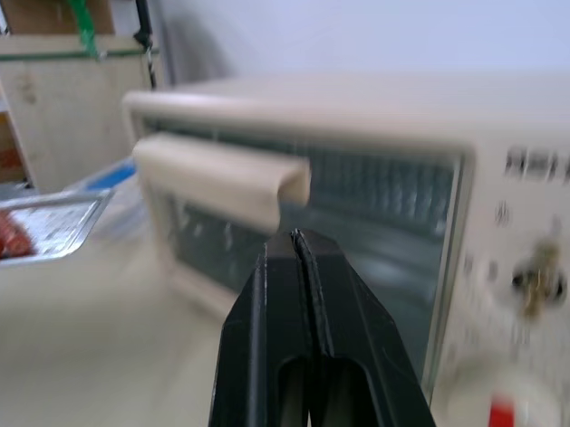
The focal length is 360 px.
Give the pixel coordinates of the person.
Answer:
No person in view
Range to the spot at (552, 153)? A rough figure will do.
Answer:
~12 cm
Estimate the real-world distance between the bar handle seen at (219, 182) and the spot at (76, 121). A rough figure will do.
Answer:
~93 cm
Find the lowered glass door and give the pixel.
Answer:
Lowered glass door not visible
